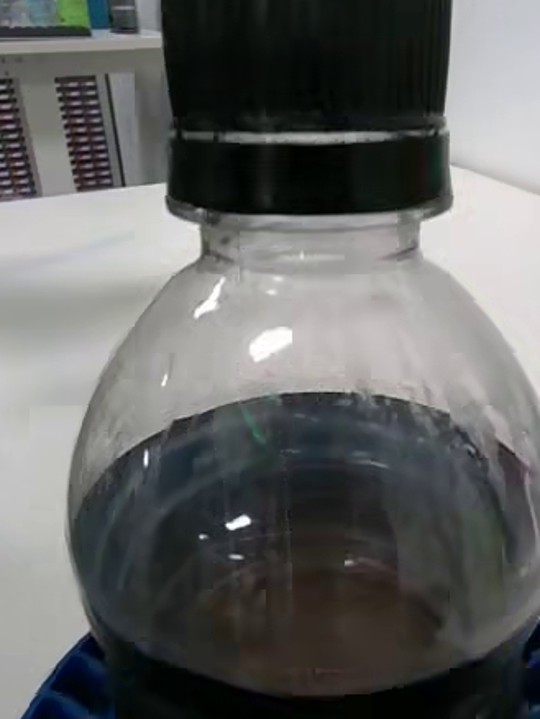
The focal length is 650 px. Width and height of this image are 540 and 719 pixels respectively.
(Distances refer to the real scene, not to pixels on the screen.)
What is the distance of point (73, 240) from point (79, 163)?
276.7cm

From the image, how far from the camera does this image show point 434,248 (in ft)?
1.804

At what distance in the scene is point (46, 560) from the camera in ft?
0.814

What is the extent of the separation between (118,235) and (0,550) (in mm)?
398

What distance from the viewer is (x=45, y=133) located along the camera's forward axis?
1393mm

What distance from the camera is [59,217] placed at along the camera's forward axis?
2.170ft

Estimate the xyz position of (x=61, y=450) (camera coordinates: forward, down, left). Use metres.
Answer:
(0.312, 0.044, 0.099)

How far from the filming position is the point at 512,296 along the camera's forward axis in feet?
1.501

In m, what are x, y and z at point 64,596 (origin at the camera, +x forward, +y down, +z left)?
(0.232, 0.086, 0.074)

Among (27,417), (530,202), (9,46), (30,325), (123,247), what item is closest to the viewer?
(27,417)

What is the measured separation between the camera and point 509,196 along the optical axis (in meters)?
0.694

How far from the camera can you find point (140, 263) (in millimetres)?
536

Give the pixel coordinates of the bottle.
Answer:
[319,535]

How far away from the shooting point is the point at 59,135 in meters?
1.405

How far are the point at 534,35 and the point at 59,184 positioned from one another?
1.054 meters

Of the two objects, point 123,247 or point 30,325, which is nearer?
point 30,325

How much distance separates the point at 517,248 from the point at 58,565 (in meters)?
0.453

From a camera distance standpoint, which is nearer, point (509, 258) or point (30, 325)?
point (30, 325)
